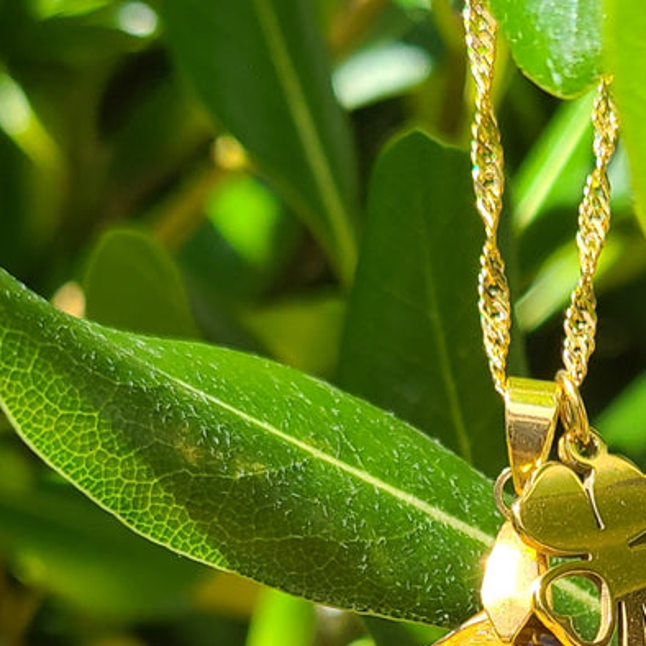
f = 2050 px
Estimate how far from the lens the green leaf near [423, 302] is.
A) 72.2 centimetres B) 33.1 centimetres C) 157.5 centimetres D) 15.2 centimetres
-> D
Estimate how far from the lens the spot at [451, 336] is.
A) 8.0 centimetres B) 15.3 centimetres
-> B
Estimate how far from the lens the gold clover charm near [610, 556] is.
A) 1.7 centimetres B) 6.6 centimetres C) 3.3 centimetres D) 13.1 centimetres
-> D
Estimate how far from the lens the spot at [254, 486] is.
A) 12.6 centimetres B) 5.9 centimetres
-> A
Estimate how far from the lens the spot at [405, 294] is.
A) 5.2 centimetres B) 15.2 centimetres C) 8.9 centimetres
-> B
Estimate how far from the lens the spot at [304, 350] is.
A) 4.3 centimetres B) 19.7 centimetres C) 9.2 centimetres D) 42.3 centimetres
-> B
